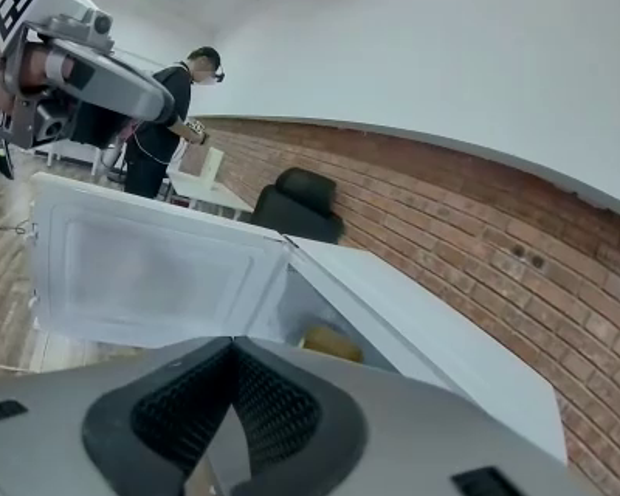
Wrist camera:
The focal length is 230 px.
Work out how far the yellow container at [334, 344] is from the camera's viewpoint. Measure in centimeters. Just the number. 46.8
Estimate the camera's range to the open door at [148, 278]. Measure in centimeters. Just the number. 26.6
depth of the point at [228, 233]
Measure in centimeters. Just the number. 29.8
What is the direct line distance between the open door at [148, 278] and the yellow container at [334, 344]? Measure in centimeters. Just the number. 36.7
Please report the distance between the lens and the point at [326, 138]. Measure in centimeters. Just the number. 128.6
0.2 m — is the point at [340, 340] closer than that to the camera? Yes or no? no
